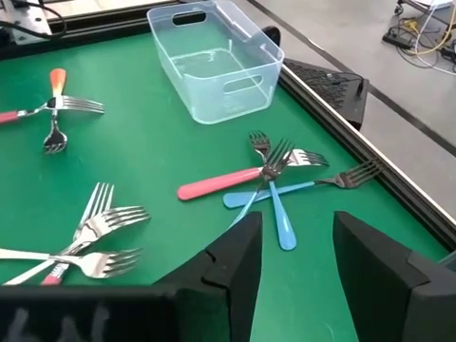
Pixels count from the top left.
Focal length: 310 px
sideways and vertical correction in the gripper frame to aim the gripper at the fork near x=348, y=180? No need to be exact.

You'd move 0.09 m to the right and 0.09 m down.

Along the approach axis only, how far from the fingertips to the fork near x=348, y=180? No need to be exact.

0.27 m in the pointing direction.

